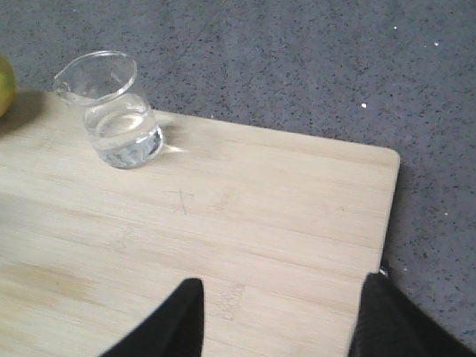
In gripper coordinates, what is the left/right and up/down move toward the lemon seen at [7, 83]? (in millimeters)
It's 194 mm left and 31 mm up in the gripper's frame.
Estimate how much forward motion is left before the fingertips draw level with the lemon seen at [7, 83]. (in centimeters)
Approx. 22.1 cm.
